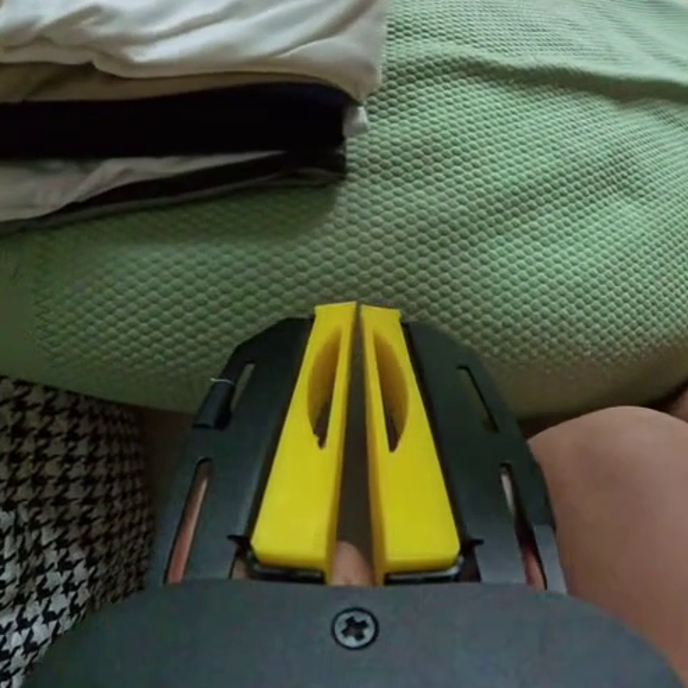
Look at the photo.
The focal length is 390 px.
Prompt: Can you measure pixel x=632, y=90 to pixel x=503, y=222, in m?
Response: ~0.19 m.

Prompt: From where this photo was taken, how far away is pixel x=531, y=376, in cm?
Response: ~19 cm.

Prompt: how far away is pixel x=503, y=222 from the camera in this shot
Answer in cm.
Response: ~19 cm.

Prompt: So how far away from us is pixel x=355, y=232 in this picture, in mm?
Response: ~177 mm.

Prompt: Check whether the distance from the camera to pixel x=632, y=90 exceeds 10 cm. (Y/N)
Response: Y.

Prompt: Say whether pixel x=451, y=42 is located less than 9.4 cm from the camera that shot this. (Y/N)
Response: N.

